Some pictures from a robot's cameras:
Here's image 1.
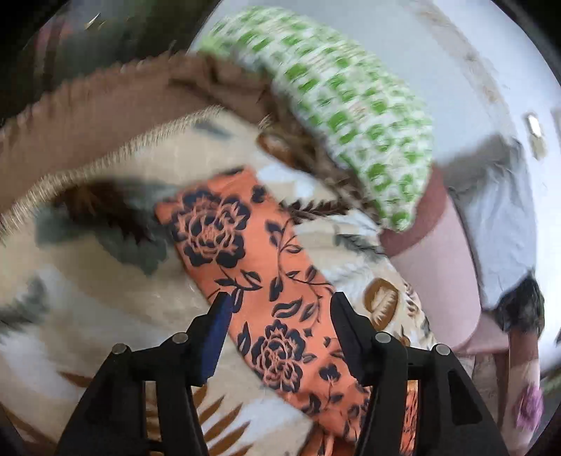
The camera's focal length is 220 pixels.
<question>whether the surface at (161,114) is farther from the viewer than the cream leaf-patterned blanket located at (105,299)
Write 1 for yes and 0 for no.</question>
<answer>1</answer>
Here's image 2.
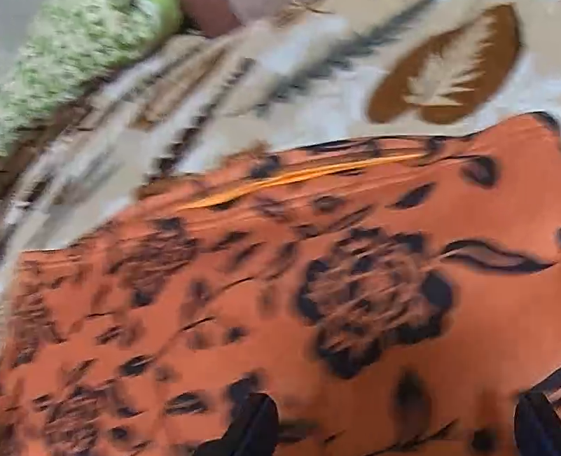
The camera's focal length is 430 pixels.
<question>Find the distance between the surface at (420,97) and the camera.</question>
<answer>Roughly 29.2 cm.</answer>
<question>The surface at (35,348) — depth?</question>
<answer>32.5 cm, roughly.</answer>
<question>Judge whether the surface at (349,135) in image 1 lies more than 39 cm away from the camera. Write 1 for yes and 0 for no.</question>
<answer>0</answer>
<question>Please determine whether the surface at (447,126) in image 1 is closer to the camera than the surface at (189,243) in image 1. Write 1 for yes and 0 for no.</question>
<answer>0</answer>
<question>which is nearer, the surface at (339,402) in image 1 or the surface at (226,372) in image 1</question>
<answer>I'd say the surface at (226,372) in image 1.</answer>
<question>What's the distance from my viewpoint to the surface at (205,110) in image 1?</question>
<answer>Depth: 21.3 cm.</answer>
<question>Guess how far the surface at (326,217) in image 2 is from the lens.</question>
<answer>Depth: 23.8 cm.</answer>
